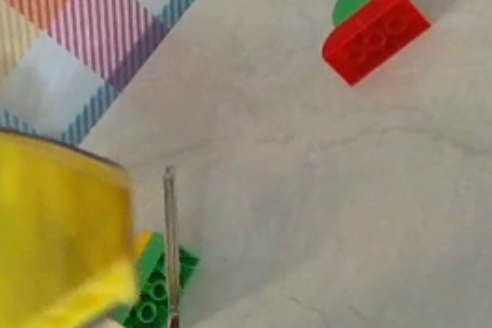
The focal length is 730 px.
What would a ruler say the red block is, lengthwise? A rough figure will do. About 6 centimeters
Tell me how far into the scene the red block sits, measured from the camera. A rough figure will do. About 46 centimeters
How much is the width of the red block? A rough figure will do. About 4 centimeters
